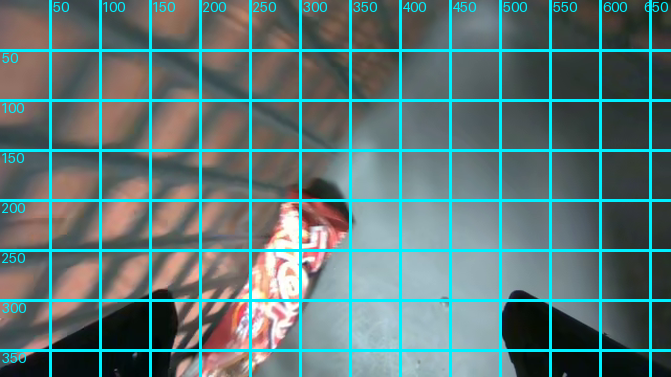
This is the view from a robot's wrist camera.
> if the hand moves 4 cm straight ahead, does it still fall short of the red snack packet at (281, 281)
Yes
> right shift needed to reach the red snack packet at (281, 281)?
No
